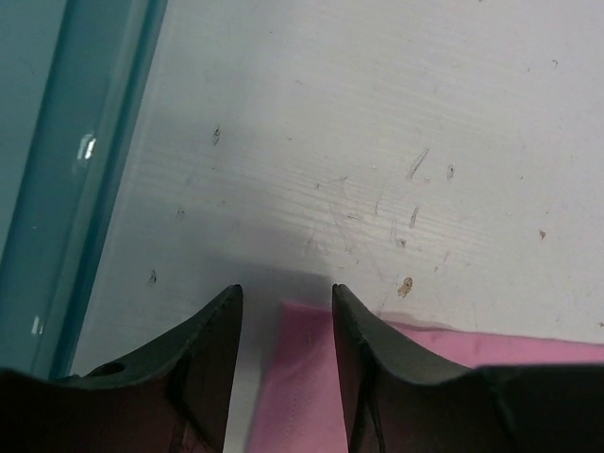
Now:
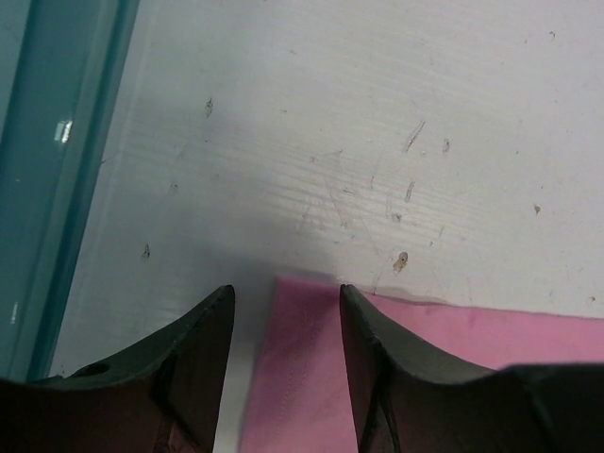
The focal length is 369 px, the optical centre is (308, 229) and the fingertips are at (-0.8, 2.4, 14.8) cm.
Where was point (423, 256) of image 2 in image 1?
[428, 281]
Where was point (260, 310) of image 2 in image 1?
[264, 335]
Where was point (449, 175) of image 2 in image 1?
[454, 200]
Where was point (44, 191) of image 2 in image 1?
[64, 217]
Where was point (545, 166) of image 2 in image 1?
[549, 191]
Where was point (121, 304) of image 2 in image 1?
[128, 328]
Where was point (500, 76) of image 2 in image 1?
[503, 103]
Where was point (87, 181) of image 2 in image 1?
[104, 210]
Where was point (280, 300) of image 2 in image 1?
[285, 326]
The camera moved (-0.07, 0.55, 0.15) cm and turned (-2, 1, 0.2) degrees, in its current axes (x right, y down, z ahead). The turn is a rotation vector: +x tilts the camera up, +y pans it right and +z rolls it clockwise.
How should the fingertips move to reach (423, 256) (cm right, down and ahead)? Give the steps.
In image 1: (428, 281)
Lens distortion: small, but the shift is too small to rely on once the turn is undone
Depth ≈ 16.5 cm
Right of the camera = (x - centre x) * depth / focal length = (423 - 308) * 16.5 / 369 = 5.1 cm
Down from the camera = (y - centre y) * depth / focal length = (256 - 229) * 16.5 / 369 = 1.2 cm
From the fingertips = (right, down, depth) - fingertips = (5.1, 1.2, 16.5) - (-0.8, 2.4, 14.8) = (5.9, -1.2, 1.7) cm
Would closing now pinch that exact spot? no
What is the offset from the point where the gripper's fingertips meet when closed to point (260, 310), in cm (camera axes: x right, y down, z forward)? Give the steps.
In image 1: (264, 335)
Lens distortion: small
Corrected for the turn = (264, 335) rotated by (2, -1, -0.2) degrees = (258, 322)
Parallax in y = 322 - 310 = 12 px
Pixels from centre = 322 - 229 = 93 px
Depth = (focal length * move down - pixels from centre * move ahead) / parallax = (369 * 0.55 - 93 * 0.15) / 12 = (202.95 - 13.95) / 12 = 189 / 12 = 15.8 cm
Right of the camera = (x - centre x) * depth / focal length = (260 - 308) * 15.8 / 369 = -2.1 cm
Down from the camera = (y - centre y) * depth / focal length = (310 - 229) * 15.8 / 369 = 3.5 cm
From the fingertips = (right, down, depth) - fingertips = (-2.1, 3.5, 15.8) - (-0.8, 2.4, 14.8) = (-1.3, 1.1, 1.0) cm
Would closing now pinch that exact spot? maybe
